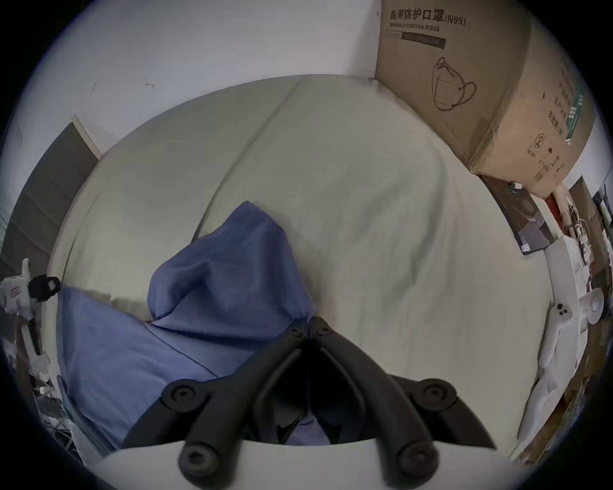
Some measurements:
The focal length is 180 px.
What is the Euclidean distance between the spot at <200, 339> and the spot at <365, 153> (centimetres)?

28.2 cm or so.

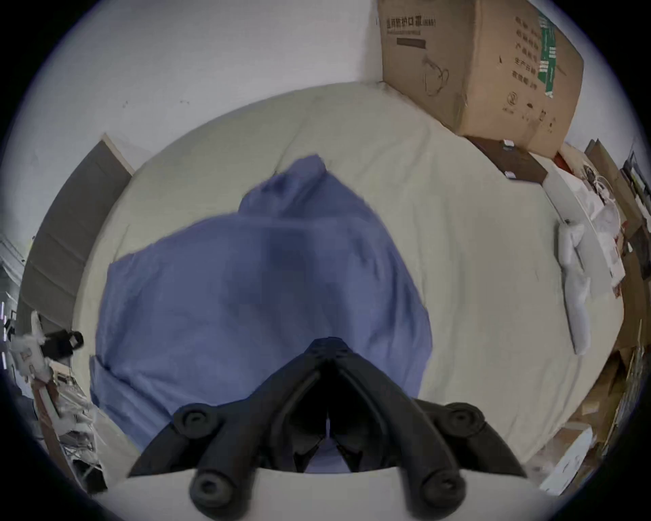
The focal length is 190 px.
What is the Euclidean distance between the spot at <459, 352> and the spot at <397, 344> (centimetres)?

6.7 cm or so.

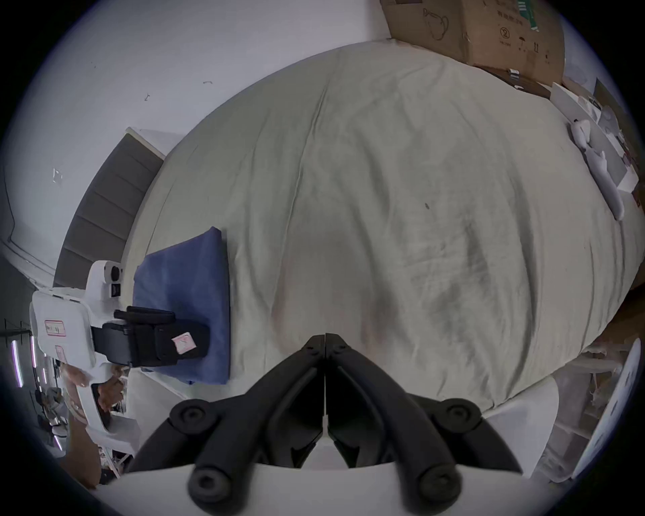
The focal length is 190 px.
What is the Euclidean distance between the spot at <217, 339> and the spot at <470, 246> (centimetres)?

24.9 cm or so.

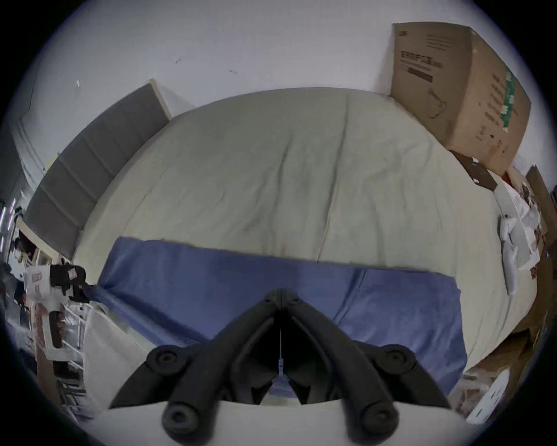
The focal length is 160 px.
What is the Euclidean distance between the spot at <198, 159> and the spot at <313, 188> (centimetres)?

32.7 cm or so.

